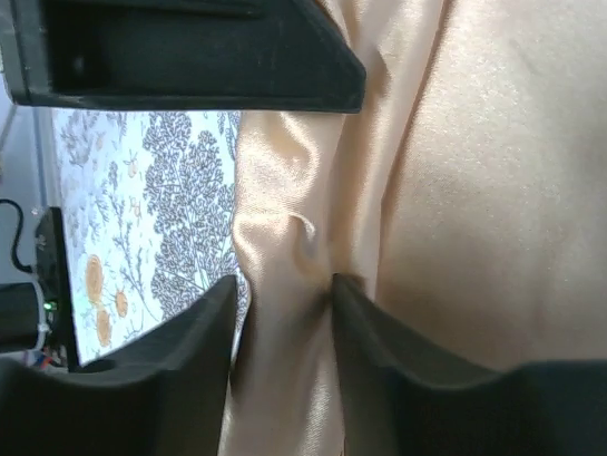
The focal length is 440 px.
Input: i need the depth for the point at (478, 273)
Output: Around 12.5cm
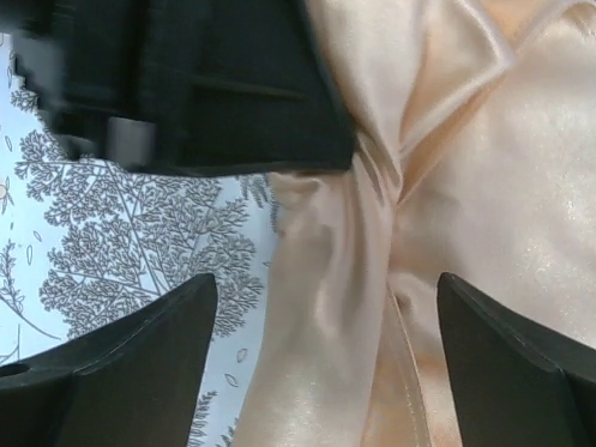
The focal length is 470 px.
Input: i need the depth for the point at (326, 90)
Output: Around 14.6cm
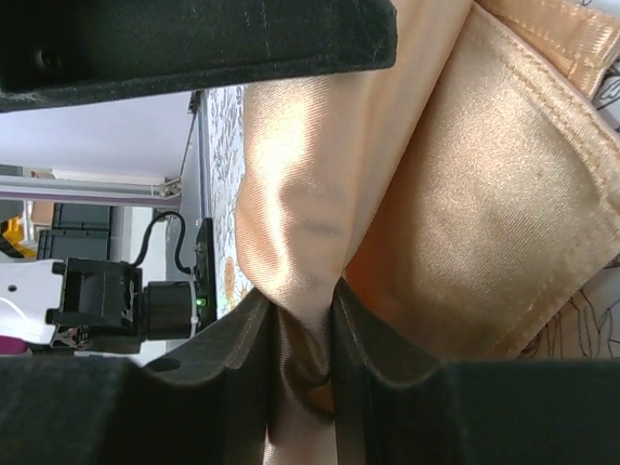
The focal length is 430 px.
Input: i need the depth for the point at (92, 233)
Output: Around 233.1cm
